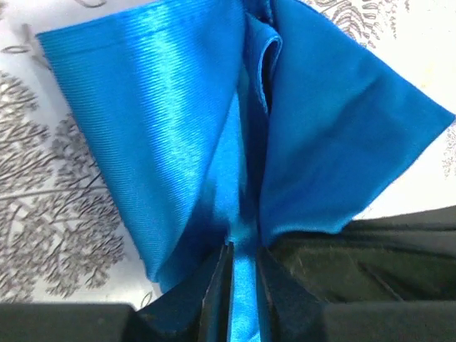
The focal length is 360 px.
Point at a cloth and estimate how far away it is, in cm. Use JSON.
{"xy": [253, 125], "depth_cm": 13.6}
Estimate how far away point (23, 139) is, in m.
0.096
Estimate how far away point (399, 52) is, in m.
0.213
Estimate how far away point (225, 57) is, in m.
0.115
